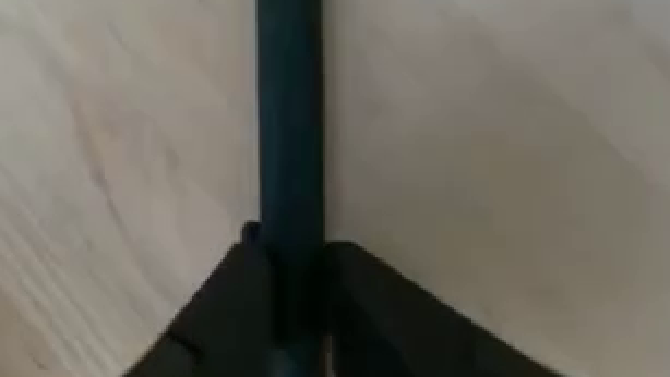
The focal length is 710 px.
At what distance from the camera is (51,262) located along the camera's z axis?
8.6 cm

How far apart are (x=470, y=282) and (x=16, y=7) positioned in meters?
0.064

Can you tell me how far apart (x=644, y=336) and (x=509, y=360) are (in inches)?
0.69

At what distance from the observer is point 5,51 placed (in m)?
0.085

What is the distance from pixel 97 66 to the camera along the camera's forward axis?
8.3 cm

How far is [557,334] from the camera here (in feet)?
0.257

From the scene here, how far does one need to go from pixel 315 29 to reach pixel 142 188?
0.092 feet

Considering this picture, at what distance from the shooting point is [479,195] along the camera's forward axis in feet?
0.260

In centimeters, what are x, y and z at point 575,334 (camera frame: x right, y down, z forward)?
(2.4, 1.5, 7.8)

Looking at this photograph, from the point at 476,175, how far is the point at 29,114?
55 millimetres

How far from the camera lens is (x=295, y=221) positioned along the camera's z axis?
8.0cm

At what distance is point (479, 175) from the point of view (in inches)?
3.11

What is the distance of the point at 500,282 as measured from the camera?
0.080 m

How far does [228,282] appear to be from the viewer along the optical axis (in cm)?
7.4

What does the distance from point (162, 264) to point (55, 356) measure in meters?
0.019

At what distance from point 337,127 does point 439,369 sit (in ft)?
0.092

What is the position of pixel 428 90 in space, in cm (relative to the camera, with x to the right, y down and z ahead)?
(1.0, -1.1, 7.8)

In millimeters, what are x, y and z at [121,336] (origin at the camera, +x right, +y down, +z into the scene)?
(-26, 18, 85)
